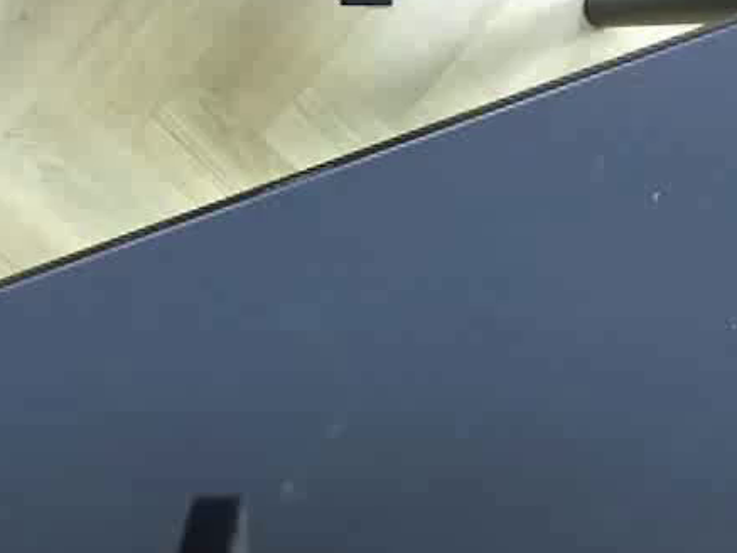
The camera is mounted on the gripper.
camera depth of pixel (336, 461): 514 mm
the black table at (532, 297) depth from viewpoint: 511 mm
pixel (228, 142) distance from viewpoint: 1262 mm
camera range gap pixel (164, 147) over pixel (228, 206): 760 mm
measured depth of pixel (513, 176): 500 mm
